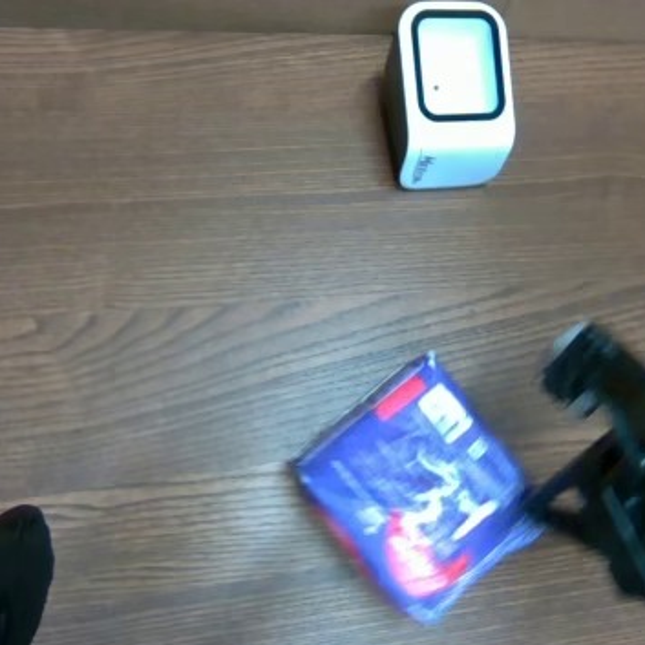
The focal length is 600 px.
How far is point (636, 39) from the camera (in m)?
0.600
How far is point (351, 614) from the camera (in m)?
0.395
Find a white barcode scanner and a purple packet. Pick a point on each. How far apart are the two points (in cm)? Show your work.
White barcode scanner: pixel (448, 66), depth ≈ 44.9 cm
Purple packet: pixel (412, 477), depth ≈ 36.1 cm
Gap across the image ≈ 29.2 cm
Depth gap = 44.9 - 36.1 = 8.8 cm
Distance = √(gap across the image² + depth gap²) = √(29.2² + 8.8²) = 30.5 cm
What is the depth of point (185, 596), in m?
0.380
